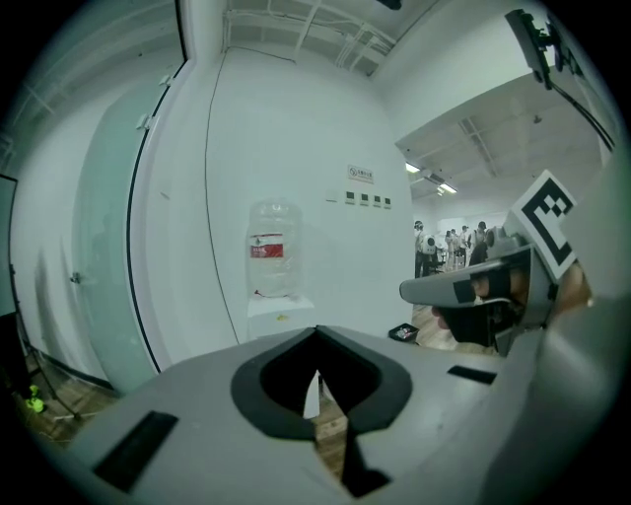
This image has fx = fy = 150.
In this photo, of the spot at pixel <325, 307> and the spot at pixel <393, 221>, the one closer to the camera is the spot at pixel <325, 307>.
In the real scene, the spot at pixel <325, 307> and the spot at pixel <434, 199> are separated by 6.194 m, point to point.
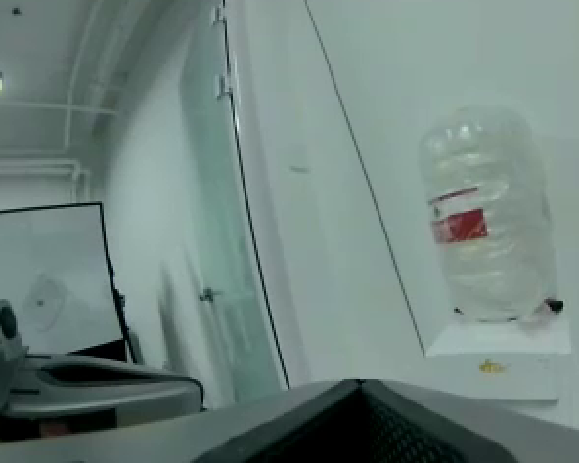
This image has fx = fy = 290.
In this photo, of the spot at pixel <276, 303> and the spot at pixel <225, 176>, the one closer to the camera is the spot at pixel <276, 303>.
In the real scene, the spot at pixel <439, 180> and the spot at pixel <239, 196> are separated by 0.609 m, point to point.
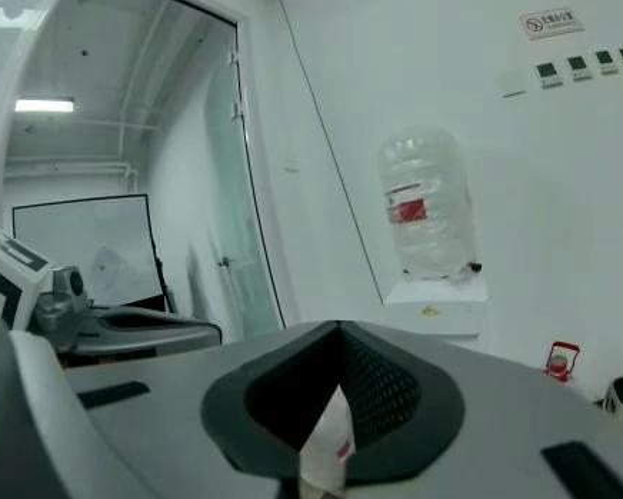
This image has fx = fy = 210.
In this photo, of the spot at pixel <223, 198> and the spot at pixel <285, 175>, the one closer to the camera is the spot at pixel <285, 175>.
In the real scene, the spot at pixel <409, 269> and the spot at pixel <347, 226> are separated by 0.370 m, point to point.
